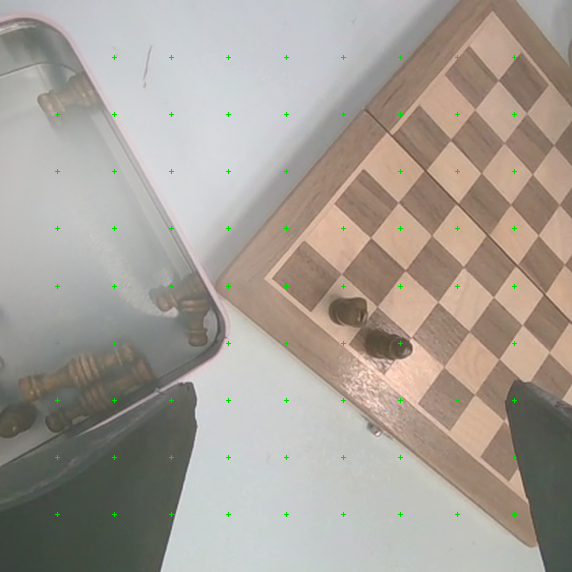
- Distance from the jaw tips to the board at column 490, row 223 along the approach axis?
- 19.5 centimeters in the pointing direction.
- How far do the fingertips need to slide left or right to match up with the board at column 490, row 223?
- My estimate is 9.2 centimeters right.
